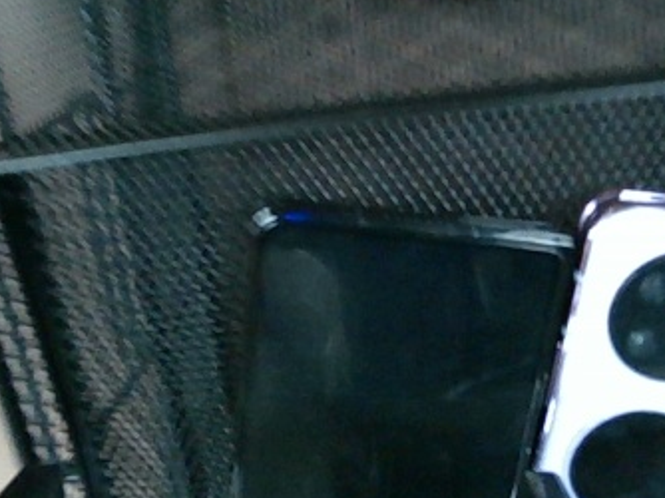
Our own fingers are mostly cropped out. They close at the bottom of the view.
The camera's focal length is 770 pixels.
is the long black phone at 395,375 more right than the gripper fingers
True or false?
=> True
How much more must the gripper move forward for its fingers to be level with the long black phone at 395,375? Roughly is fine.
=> 0.03 metres
